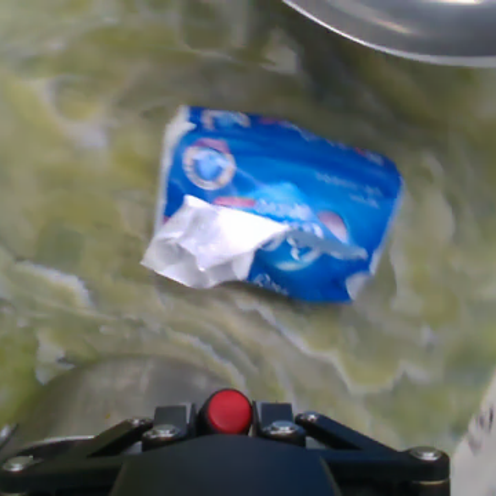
how wide is the blue-and-white tissue pack at pixel (279, 199), more than 30 cm? Format: JSON
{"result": false}

